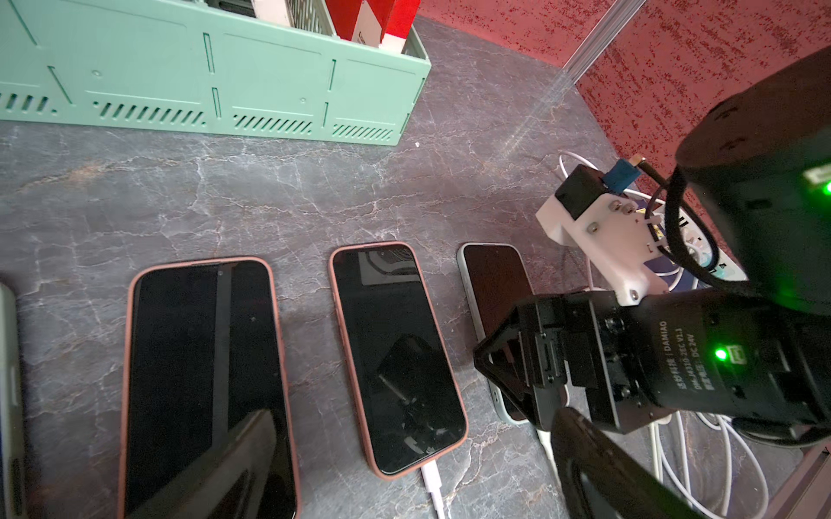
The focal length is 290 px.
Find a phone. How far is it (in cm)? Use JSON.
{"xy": [405, 390], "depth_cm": 20.4}
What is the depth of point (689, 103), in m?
0.52
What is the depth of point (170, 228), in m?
0.20
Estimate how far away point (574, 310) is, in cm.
16.2
